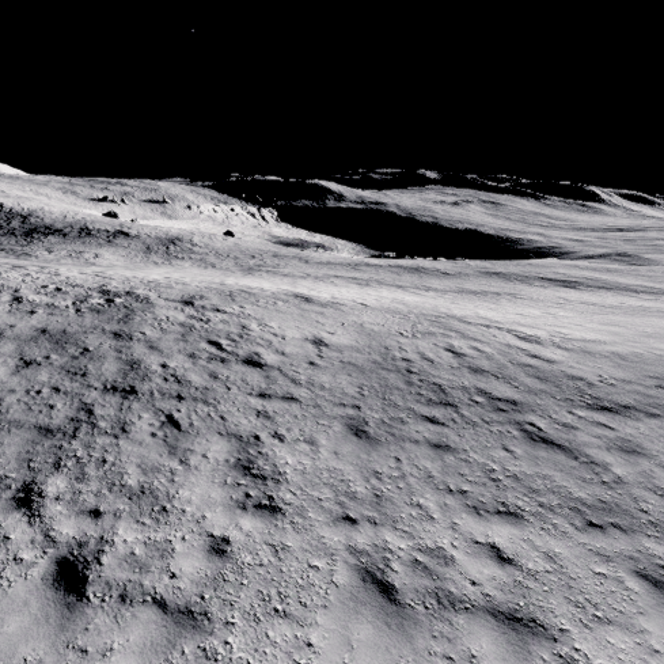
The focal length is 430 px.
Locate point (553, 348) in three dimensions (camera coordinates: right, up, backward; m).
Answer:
(8.54, -0.64, -16.60)

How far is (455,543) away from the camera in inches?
263

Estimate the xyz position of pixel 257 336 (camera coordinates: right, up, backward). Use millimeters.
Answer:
(-2725, -165, -15971)

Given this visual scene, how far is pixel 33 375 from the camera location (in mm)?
11826

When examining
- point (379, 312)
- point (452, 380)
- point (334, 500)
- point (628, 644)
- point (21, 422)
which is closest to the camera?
point (628, 644)

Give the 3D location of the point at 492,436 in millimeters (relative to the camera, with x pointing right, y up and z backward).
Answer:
(3660, -2393, -9825)

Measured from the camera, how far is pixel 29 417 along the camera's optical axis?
978 centimetres

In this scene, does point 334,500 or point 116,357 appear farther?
point 116,357

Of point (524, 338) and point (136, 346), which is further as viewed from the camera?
point (524, 338)

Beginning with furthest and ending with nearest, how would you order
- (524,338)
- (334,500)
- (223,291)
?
(223,291)
(524,338)
(334,500)

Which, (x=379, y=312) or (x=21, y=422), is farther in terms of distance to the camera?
(x=379, y=312)

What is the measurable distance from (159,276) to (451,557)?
29.5 metres

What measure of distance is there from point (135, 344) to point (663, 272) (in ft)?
235

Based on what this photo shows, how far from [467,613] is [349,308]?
17.2m

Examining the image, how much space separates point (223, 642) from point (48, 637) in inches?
79.1

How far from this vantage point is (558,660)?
4.92 metres

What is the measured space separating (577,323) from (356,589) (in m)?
21.3

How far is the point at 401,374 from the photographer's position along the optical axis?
13143mm

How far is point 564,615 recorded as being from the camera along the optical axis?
5495 millimetres

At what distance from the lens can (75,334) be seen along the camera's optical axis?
14928 mm

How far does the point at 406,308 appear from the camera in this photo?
23.8m

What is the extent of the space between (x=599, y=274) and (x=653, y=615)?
198 ft

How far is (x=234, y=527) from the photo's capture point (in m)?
6.85
